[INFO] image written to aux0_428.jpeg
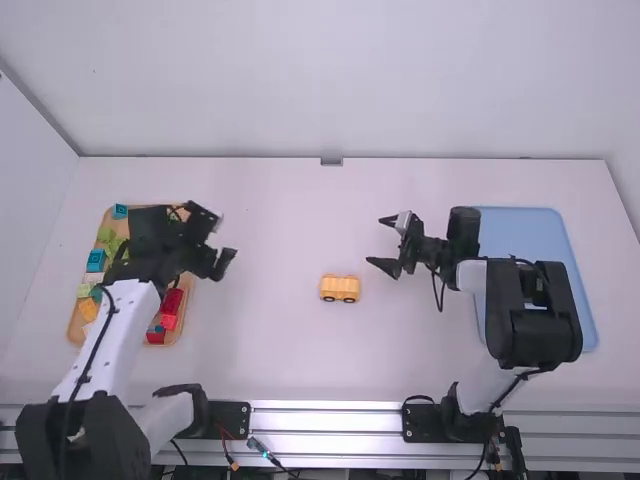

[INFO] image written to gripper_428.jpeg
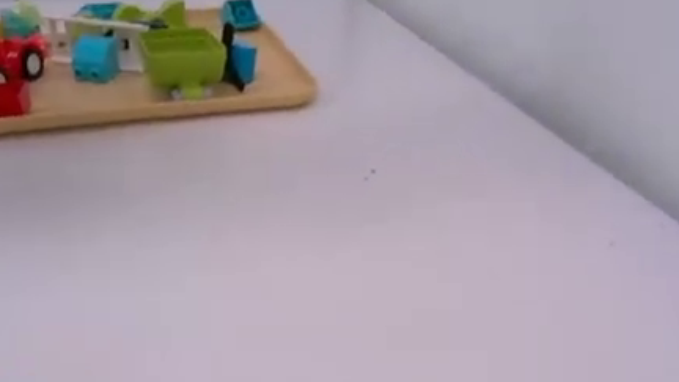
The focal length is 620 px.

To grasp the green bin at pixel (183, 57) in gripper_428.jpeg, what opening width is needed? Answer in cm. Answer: 6.6 centimetres
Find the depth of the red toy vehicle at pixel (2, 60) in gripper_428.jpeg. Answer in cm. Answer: 51.8 centimetres
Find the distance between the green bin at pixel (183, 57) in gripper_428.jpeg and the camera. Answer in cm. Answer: 49.4 centimetres
